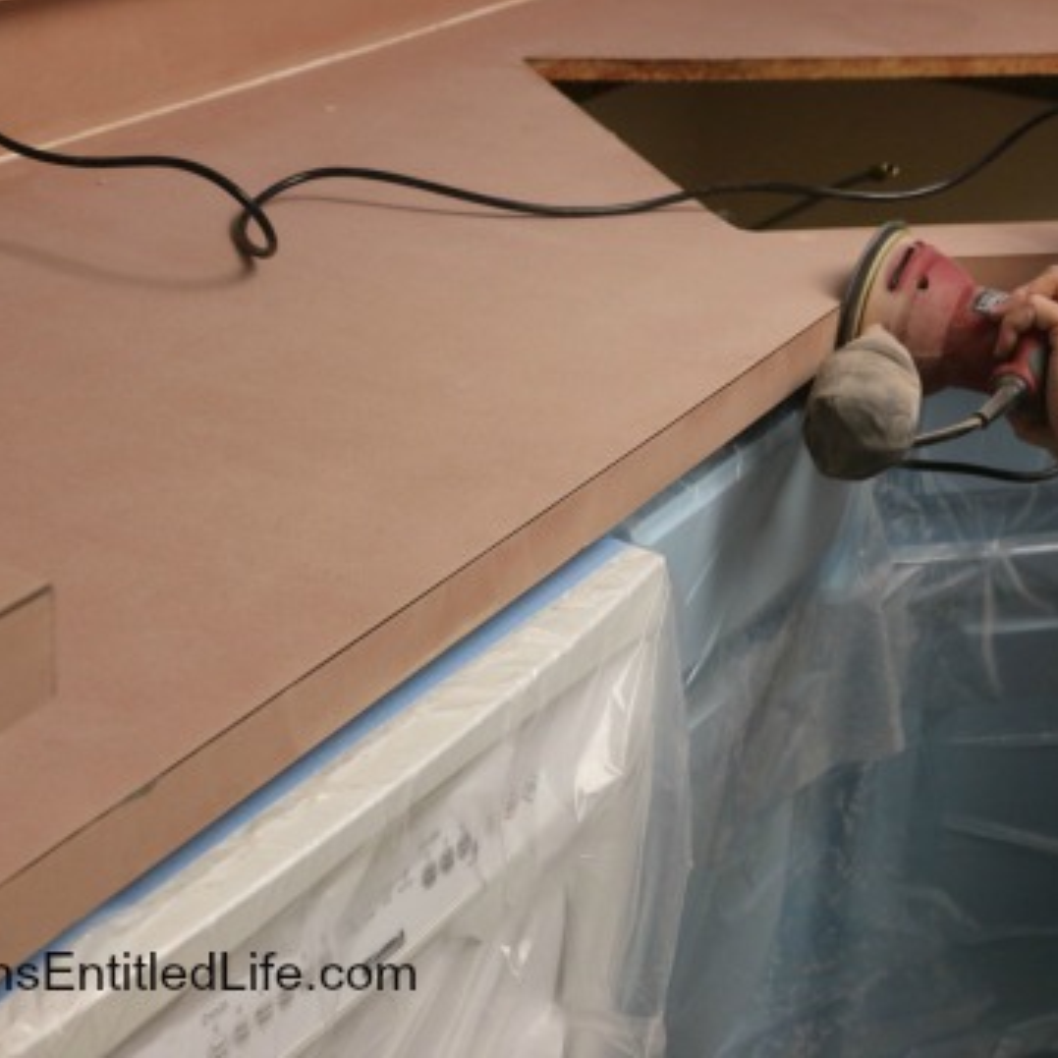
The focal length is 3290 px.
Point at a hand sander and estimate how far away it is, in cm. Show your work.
Location: (912, 358)
Endpoints: (823, 470), (971, 281)
Size in the image = sqrt((971 - 823)^2 + (470 - 281)^2) = 240 px
Real size: about 19.0 cm
Distance = focal length * real size / size in the image = 3290 * 19.0 / 240 = 260.5 cm
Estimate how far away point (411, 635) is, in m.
2.14
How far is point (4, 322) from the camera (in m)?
2.45
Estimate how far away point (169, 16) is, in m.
2.86
